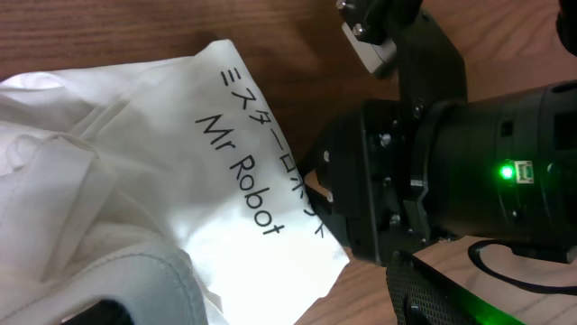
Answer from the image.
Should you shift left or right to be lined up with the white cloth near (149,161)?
Left, I think.
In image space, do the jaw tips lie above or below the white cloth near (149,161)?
The jaw tips appear below the white cloth near (149,161) in the image.
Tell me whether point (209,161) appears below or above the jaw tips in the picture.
Point (209,161) appears above the jaw tips in the picture.
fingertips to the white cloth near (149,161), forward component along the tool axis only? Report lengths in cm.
The white cloth near (149,161) is 7.9cm ahead.
